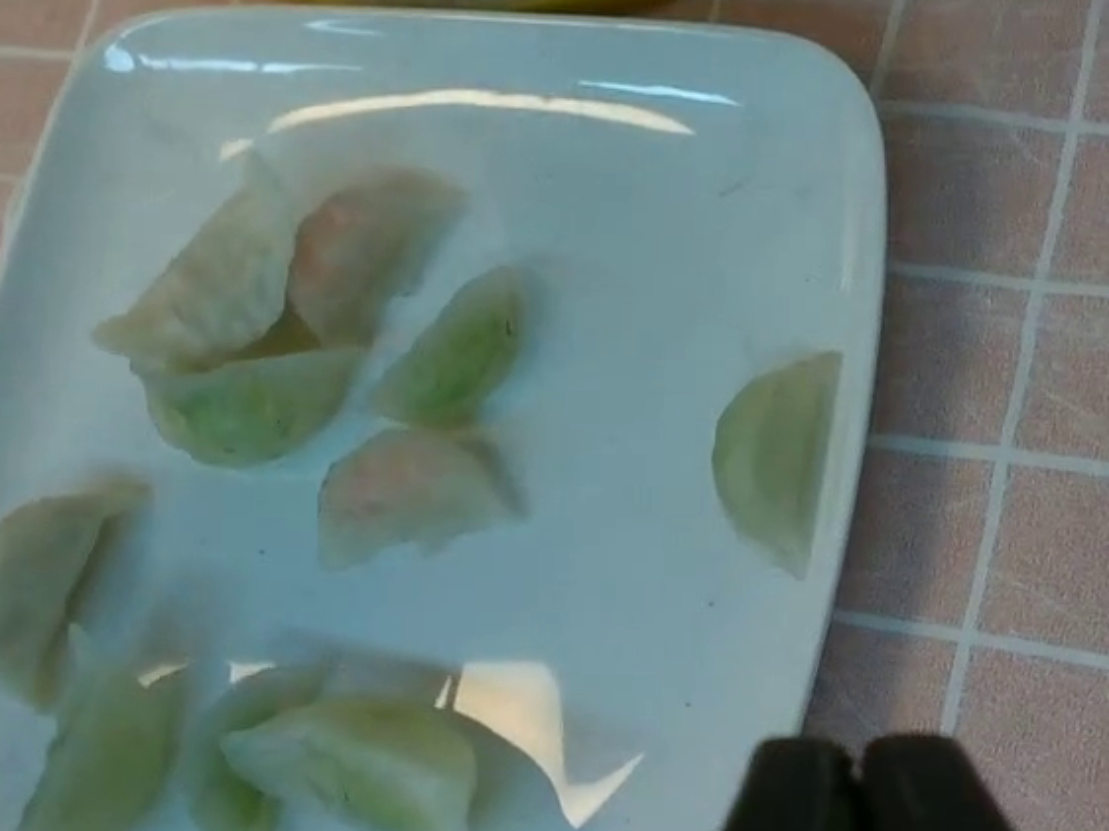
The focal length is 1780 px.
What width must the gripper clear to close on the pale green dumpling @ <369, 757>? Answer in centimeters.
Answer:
~2.6 cm
